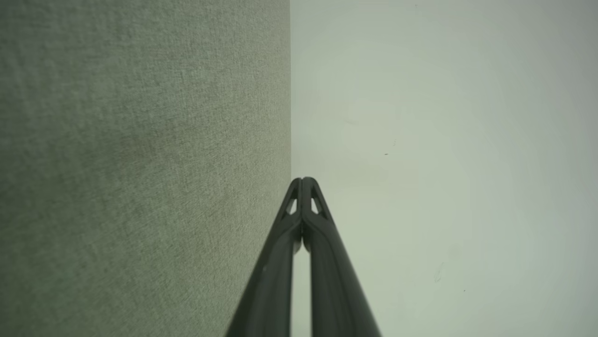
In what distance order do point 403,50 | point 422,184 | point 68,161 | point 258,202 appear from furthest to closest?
point 422,184, point 403,50, point 258,202, point 68,161

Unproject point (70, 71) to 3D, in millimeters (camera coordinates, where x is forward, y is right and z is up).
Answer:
(74, -79, 38)

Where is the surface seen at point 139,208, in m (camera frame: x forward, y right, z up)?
(0.110, -0.078, -0.014)

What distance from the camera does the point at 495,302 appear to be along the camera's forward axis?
57.4cm

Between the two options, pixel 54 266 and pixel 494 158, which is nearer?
pixel 54 266

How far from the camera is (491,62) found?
421mm

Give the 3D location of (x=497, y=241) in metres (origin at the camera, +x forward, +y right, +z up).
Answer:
(0.524, 0.483, -0.145)

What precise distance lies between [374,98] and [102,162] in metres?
0.49

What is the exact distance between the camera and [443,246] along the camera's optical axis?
55.6cm

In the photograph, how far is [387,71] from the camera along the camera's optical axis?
469 millimetres

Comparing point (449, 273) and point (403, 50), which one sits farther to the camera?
point (449, 273)

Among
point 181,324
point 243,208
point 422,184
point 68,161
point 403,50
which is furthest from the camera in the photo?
point 422,184

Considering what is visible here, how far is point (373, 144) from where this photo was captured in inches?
20.03

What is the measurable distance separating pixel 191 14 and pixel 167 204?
107mm

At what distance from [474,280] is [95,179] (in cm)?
76.7

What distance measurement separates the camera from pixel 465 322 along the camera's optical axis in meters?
0.61

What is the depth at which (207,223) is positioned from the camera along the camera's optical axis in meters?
0.17

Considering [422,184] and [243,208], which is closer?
[243,208]

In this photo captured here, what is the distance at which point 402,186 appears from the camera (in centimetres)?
52.9

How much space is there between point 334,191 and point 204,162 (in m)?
0.44

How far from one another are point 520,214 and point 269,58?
63.5cm

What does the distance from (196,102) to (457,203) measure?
23.07 inches

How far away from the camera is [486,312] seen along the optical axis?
0.59 metres
